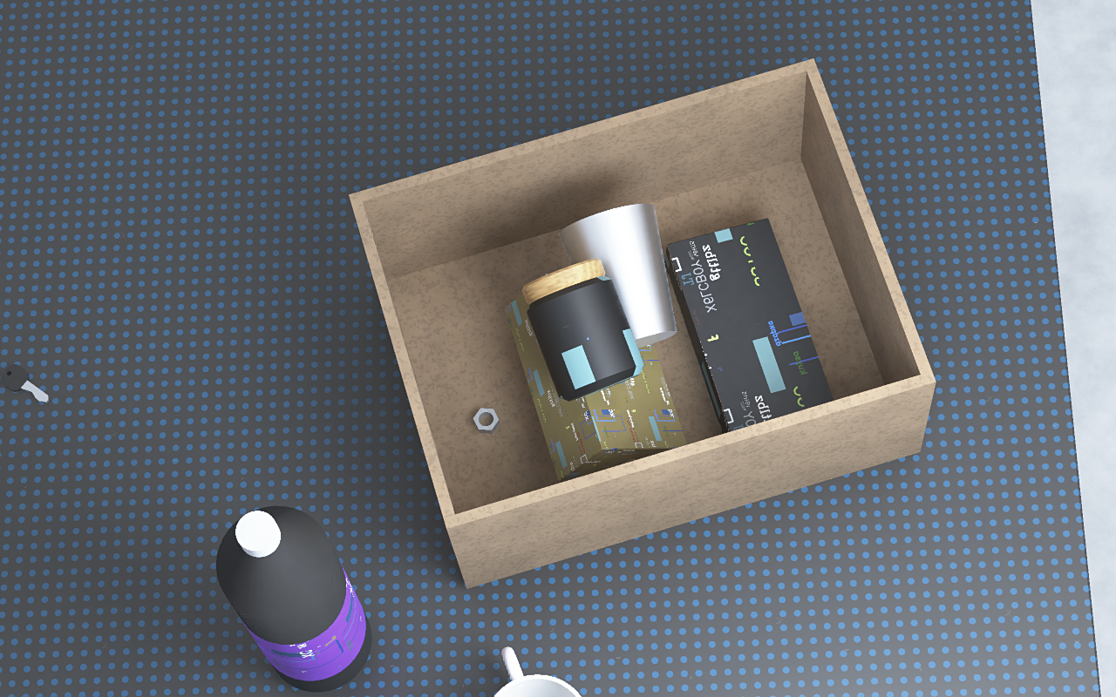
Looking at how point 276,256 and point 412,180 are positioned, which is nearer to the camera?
point 412,180

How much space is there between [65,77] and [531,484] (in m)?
0.588

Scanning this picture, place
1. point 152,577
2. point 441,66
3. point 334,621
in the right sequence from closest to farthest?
point 334,621 < point 152,577 < point 441,66

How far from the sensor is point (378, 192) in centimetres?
208.3

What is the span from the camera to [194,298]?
88.37 inches

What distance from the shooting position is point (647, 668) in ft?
6.888

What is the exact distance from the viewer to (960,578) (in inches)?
83.13

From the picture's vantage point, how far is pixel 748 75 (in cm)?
229.2

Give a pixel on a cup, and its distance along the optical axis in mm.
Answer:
[629,265], 2073 mm

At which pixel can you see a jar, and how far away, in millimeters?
(581, 329), 2007 millimeters

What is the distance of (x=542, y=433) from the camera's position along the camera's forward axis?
217.6 cm

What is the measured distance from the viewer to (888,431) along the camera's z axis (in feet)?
6.811

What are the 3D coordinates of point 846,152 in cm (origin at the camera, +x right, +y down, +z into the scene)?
(23.5, -15.9, 207.1)

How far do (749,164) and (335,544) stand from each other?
49.1 centimetres

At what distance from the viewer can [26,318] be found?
2.247 m

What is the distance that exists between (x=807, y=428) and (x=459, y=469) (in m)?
0.327

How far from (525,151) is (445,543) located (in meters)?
0.339

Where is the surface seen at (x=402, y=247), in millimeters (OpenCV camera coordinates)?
(-134, -86, 2185)

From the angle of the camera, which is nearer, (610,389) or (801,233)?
(610,389)
